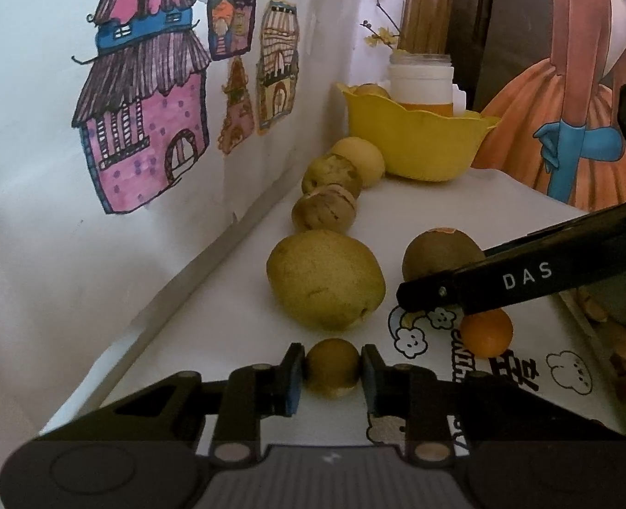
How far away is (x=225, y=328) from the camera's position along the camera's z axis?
182 mm

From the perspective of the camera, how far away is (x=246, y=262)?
235 mm

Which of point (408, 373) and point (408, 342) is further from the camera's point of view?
point (408, 342)

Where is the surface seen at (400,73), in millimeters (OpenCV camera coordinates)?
(101, -215, 355)

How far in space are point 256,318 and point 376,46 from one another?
1.356 ft

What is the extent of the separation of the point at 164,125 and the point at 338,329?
130 millimetres

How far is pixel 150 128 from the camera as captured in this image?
5.02 inches

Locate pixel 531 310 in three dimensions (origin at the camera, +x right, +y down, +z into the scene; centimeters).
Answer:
(16.8, 4.2, 22.2)

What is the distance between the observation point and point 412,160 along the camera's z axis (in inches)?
14.81

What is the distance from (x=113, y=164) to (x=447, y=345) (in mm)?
197

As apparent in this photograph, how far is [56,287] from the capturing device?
0.306ft

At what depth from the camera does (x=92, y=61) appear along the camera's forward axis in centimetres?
8.7

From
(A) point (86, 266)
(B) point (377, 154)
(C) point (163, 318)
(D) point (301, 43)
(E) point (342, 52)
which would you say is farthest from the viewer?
(E) point (342, 52)

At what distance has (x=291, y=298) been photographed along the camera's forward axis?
17.0 centimetres

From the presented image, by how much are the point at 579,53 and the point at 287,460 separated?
0.88m

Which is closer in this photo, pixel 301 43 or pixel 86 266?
pixel 86 266

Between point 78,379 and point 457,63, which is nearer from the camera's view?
point 78,379

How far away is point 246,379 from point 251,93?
0.18m

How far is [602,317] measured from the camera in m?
0.20

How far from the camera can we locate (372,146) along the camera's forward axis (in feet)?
1.17

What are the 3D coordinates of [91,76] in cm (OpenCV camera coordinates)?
(-7.8, -6.3, 8.9)

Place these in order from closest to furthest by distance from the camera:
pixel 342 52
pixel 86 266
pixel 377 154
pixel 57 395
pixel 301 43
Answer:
pixel 57 395 < pixel 86 266 < pixel 301 43 < pixel 377 154 < pixel 342 52

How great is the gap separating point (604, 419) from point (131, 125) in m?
0.30
